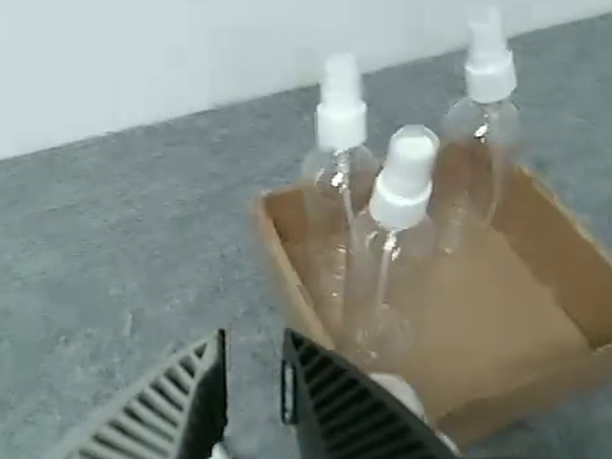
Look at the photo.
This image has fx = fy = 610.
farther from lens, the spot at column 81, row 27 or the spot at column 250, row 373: the spot at column 81, row 27
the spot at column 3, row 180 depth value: 40.9 centimetres
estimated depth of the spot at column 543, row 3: 50.9 centimetres
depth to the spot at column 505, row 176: 34.5 centimetres
